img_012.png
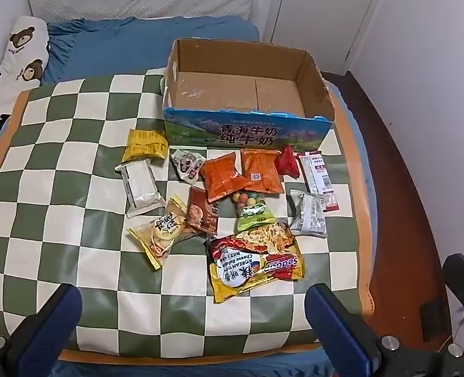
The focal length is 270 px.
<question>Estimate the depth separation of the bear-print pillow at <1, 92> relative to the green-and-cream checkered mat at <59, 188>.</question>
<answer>approximately 36.7 cm</answer>
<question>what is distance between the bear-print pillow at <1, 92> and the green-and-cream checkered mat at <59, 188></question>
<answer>approximately 83.3 cm</answer>
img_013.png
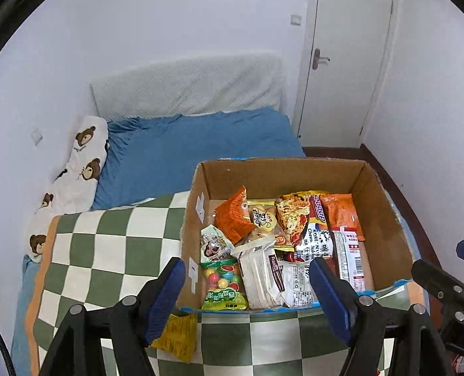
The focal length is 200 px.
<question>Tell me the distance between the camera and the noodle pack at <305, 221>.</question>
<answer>approximately 34.0 cm</answer>
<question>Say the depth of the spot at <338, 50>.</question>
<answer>approximately 124.0 cm</answer>
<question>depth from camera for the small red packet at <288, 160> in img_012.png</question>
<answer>approximately 47.4 cm</answer>
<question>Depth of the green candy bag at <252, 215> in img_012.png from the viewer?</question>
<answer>approximately 43.5 cm</answer>
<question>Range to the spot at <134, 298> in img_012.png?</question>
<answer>approximately 36.1 cm</answer>
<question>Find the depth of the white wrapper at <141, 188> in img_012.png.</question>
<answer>approximately 42.7 cm</answer>
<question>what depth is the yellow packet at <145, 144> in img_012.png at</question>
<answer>approximately 45.3 cm</answer>
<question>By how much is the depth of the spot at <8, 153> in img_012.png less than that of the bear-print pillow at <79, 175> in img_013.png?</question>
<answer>52.6 cm</answer>
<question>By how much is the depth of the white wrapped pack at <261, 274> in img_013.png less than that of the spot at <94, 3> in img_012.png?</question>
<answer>86.8 cm</answer>
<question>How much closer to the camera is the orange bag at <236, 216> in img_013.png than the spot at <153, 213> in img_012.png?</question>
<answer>9.4 cm</answer>
